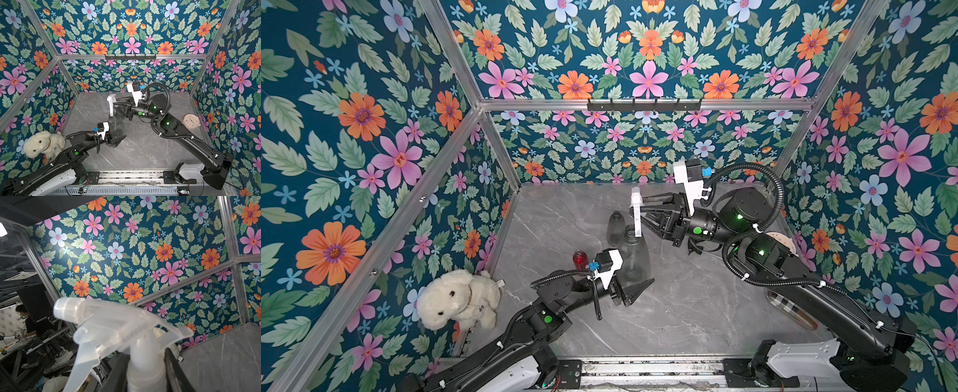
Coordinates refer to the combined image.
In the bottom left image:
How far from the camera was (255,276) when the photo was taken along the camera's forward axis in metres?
0.497

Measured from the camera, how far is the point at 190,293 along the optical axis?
25.54 inches

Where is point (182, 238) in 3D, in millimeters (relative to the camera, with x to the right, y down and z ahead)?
(297, -293, 588)

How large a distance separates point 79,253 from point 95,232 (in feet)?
0.448

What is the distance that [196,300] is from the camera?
65.6 cm

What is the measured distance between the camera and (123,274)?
64.3cm

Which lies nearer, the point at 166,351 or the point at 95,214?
the point at 166,351

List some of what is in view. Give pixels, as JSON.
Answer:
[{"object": "translucent whitish spray nozzle", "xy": [118, 325]}]

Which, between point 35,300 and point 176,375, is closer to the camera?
point 176,375

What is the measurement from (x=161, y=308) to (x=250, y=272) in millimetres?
517

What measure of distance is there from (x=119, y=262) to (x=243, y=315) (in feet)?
2.758

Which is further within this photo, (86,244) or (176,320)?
(176,320)

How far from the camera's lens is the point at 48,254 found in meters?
0.644

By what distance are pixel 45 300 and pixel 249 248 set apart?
3.929ft

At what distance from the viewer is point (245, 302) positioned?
60.2 cm

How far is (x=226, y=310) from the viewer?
657 millimetres

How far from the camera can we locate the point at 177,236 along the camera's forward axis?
1.927 feet

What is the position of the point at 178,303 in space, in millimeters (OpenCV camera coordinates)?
(310, 54, 666)
